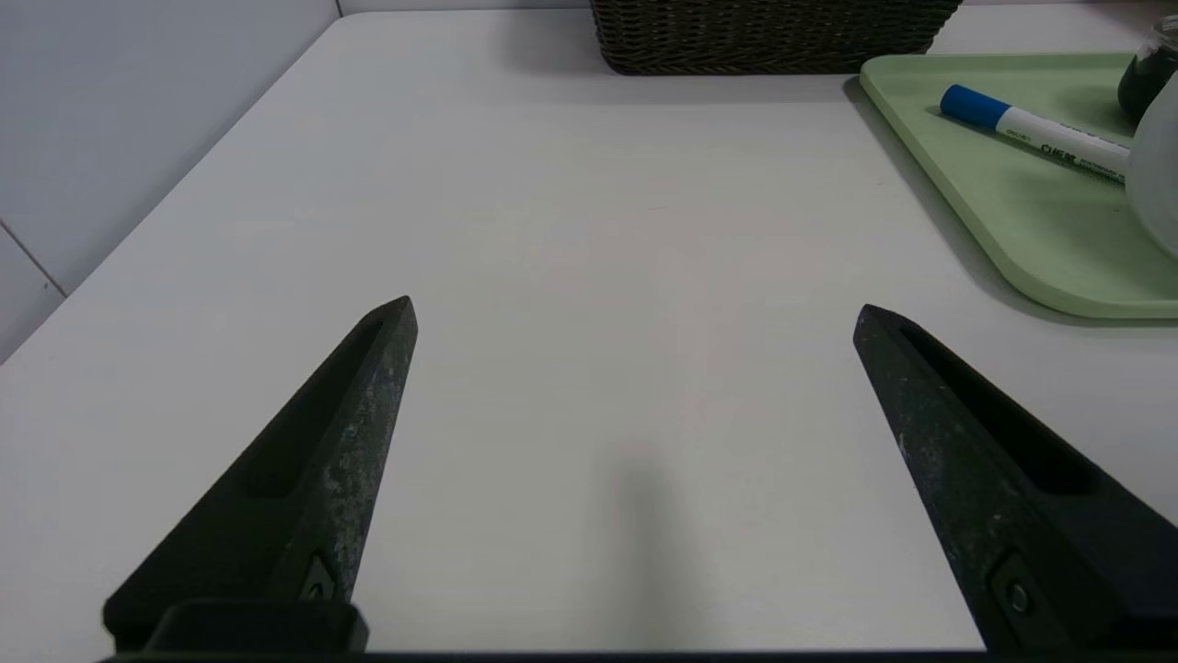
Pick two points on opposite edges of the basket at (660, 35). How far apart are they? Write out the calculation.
True size ≈ 23.7 cm
Opposite edges: (597, 37), (933, 37)
Size in the image = 933 - 597 = 336 px
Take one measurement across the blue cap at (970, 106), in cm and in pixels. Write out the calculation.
True size ≈ 3.5 cm
Opposite edges: (943, 95), (1000, 118)
Size in the image = √((1000 - 943)² + (118 - 95)²) = 61 px
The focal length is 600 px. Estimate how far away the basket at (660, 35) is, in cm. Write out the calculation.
Distance from the camera = focal length · true size / size in the image = 600 · 23.7 / 336 = 42.3 cm
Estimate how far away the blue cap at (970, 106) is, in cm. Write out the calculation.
Distance from the camera = focal length · true size / size in the image = 600 · 3.5 / 61 = 34.4 cm
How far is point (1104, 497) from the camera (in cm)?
7.4
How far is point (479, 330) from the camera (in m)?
0.247
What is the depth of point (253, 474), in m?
0.077
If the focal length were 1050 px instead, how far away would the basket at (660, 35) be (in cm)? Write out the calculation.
Distance from the camera = focal length · true size / size in the image = 1050 · 23.7 / 336 = 74.1 cm
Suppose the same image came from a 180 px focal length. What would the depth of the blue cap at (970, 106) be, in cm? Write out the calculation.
Distance from the camera = focal length · true size / size in the image = 180 · 3.5 / 61 = 10.3 cm
